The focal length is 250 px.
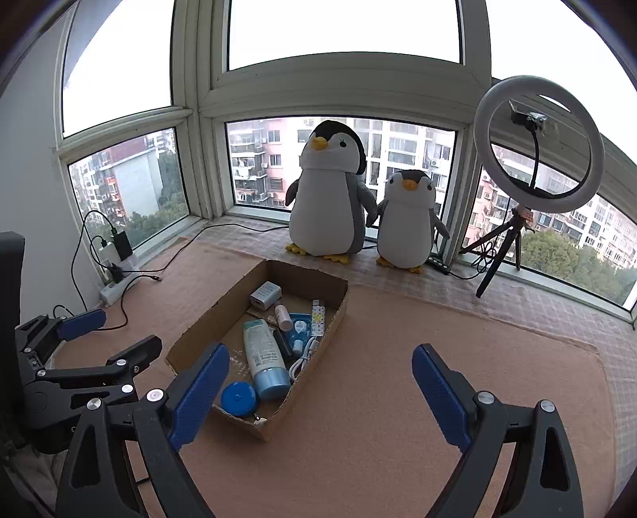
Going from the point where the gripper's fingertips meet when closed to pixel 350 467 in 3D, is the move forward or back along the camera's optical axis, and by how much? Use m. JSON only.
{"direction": "forward", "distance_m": 0.091}

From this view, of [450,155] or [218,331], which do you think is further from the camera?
[450,155]

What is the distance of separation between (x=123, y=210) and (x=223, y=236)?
31.6 cm

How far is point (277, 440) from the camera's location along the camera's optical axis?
9.80 inches

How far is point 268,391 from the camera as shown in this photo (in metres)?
0.269

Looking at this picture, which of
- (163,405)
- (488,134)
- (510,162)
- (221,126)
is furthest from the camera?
(221,126)

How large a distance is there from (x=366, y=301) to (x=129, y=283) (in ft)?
1.783

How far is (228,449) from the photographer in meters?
0.233

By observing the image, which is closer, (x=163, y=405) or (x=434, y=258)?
(x=163, y=405)

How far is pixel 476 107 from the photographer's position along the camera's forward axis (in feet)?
1.021

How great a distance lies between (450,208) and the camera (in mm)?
484

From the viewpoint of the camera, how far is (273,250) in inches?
23.18

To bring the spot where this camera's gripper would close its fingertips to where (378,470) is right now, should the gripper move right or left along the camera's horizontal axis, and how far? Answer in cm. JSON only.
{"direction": "right", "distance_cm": 6.7}

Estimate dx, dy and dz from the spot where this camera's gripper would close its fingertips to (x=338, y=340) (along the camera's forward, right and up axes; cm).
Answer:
(24.7, 2.8, -6.3)

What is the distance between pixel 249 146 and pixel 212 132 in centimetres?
12.7

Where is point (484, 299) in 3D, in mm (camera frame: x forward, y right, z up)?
(445, 355, -49)

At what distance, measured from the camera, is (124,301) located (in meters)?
0.435

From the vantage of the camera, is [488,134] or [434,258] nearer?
[488,134]

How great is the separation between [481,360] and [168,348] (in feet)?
1.724

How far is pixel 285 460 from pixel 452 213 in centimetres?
55.7

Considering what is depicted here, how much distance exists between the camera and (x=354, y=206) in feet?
1.655

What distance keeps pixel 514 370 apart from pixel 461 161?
1.367 ft

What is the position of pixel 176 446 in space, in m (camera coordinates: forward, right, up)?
(0.056, -0.046, -0.055)

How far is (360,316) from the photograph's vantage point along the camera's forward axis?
0.415 m

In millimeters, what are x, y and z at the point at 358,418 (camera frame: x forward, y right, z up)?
(273, 50, -181)

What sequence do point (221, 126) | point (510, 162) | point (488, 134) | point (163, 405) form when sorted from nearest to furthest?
1. point (163, 405)
2. point (488, 134)
3. point (510, 162)
4. point (221, 126)

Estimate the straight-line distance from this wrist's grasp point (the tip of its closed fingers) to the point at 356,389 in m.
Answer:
0.220
